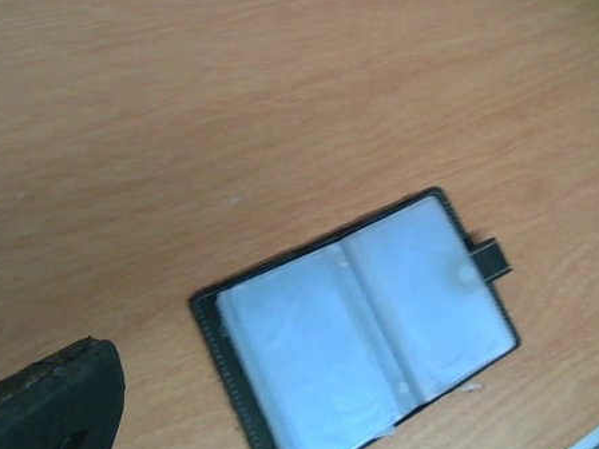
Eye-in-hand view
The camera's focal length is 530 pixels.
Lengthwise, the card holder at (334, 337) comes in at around 14.8 cm.
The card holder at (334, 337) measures 10.2 cm across.
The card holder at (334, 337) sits 26.2 cm from the camera.
